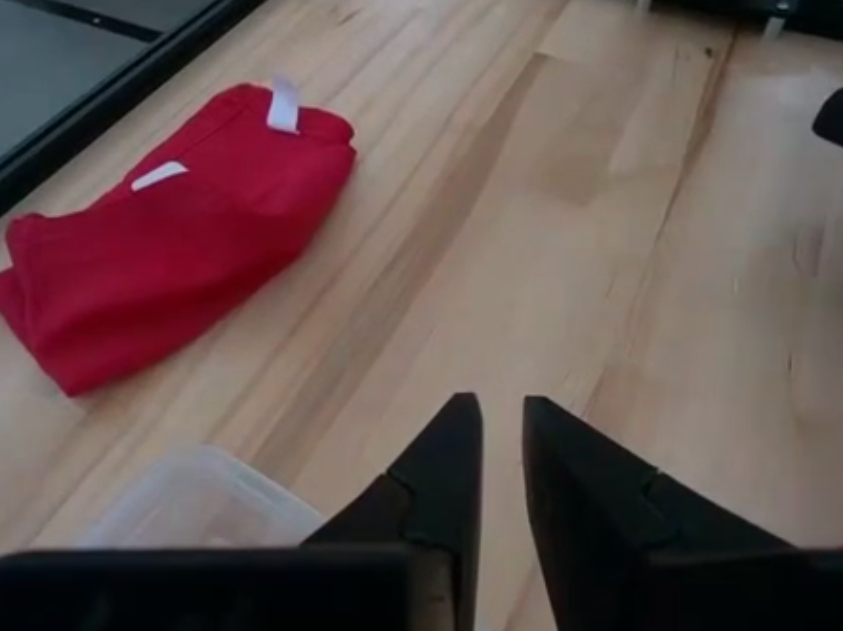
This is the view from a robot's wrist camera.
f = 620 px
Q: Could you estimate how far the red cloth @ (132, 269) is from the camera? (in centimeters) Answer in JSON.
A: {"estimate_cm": 32.1}
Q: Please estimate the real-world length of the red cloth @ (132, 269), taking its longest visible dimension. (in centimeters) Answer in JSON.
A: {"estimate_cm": 23.2}
